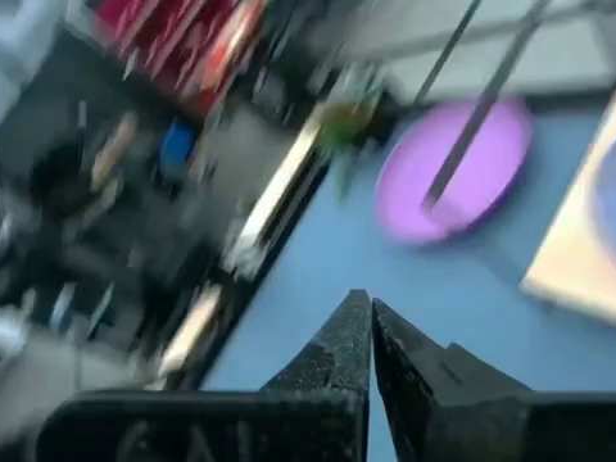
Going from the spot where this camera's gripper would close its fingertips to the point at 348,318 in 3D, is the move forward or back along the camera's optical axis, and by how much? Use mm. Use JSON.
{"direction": "back", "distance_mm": 23}

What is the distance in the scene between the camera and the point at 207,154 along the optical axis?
3.33 m

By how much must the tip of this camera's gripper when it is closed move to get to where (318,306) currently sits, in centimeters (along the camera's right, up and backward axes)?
(0.1, -8.1, -45.1)

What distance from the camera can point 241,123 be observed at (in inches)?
130.32

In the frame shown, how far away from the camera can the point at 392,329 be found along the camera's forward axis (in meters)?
0.08

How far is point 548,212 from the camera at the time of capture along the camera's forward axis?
1.247ft

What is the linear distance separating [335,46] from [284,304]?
117.34 inches

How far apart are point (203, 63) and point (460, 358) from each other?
10.565ft

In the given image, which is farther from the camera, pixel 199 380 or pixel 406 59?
pixel 406 59

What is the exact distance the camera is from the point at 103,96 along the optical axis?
10.504 ft

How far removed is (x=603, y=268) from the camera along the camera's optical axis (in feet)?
0.91

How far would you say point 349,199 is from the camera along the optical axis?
629 millimetres

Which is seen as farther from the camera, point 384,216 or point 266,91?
point 266,91

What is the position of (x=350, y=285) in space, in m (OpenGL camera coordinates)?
(0.055, -0.070, -0.532)

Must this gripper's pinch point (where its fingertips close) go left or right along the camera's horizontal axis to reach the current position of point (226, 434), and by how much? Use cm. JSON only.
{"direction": "left", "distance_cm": 2.2}

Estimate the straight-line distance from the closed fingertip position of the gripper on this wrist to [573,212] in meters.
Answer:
0.28

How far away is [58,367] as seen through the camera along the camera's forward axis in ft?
12.53

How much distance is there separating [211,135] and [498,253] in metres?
3.21

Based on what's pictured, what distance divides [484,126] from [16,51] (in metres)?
3.66

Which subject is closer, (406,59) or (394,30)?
(406,59)

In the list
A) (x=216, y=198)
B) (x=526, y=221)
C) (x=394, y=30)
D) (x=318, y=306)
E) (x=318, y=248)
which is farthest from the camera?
(x=216, y=198)

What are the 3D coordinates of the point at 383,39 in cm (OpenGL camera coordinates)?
(48.3, 123.0, -265.3)

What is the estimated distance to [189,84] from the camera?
3.31 m

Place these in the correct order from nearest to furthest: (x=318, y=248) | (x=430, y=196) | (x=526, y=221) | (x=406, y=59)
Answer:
(x=526, y=221)
(x=430, y=196)
(x=318, y=248)
(x=406, y=59)

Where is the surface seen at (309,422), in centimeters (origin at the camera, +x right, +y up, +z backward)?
(0.0, -1.7, -3.6)

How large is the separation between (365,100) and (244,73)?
2.40 meters

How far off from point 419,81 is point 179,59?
2109 millimetres
